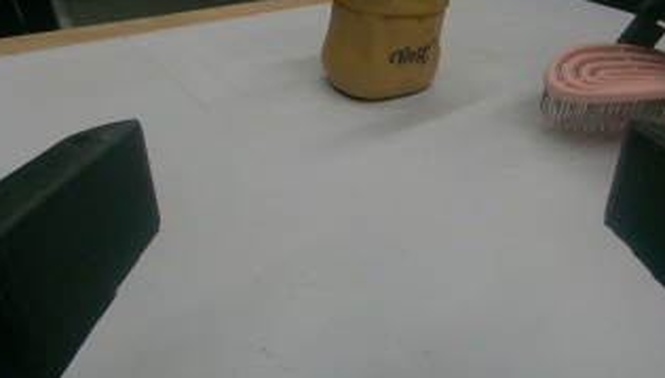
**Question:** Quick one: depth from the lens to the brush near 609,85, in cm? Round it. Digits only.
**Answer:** 26

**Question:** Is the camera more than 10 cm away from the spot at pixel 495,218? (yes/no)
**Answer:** Yes

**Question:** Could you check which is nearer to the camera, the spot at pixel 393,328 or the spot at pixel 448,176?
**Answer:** spot at pixel 393,328

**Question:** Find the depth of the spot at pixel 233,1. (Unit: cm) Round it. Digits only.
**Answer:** 178

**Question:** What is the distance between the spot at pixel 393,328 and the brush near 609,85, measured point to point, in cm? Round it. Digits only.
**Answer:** 20

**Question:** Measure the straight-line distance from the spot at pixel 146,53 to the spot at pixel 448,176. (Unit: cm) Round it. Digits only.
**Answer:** 26

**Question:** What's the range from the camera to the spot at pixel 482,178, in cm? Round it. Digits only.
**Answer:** 25

